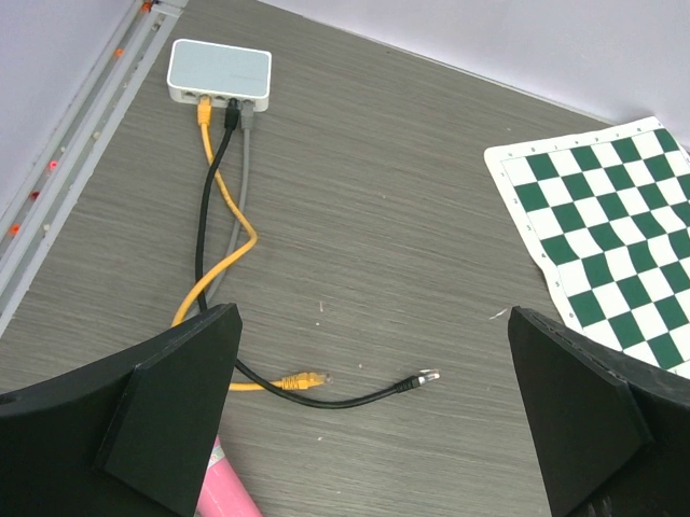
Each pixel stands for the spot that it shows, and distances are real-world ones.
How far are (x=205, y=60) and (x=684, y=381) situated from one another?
1.772ft

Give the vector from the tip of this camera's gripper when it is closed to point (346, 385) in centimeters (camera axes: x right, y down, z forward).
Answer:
(-0.6, 9.7, 27.5)

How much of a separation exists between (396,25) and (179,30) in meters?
0.26

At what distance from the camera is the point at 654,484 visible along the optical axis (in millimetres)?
68

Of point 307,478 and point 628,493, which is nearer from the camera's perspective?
point 628,493

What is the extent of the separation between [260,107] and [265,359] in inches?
10.96

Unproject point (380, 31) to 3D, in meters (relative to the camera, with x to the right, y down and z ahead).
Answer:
(0.047, -0.295, 0.602)

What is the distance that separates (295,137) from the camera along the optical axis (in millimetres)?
523

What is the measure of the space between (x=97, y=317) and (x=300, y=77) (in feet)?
1.12

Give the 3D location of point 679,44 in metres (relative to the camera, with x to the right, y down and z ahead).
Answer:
(0.403, -0.258, 0.525)

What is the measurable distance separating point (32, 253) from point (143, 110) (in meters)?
0.18

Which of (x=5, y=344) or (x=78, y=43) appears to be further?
(x=78, y=43)

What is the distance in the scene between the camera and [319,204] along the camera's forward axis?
0.49 meters

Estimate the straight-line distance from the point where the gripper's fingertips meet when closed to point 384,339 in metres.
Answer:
0.31

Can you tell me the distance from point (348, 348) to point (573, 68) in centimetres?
47.2

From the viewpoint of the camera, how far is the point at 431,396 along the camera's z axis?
0.43 meters

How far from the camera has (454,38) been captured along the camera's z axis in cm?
59.0

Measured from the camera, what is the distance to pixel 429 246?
49.8 centimetres

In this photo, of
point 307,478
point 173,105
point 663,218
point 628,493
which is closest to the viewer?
point 628,493

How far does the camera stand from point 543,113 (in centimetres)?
61.0

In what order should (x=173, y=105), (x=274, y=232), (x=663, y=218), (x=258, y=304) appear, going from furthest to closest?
(x=663, y=218), (x=173, y=105), (x=274, y=232), (x=258, y=304)

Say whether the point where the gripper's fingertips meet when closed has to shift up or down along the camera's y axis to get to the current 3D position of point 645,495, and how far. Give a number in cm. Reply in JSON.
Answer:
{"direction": "down", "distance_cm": 2.0}

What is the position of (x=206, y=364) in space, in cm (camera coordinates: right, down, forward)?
(-3.6, 2.8, 12.5)

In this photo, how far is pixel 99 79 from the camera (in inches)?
20.22

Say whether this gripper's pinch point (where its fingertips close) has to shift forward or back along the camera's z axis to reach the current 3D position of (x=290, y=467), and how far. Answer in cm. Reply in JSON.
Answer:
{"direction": "forward", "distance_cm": 24.0}

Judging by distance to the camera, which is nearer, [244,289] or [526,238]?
[244,289]

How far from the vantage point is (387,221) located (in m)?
0.50
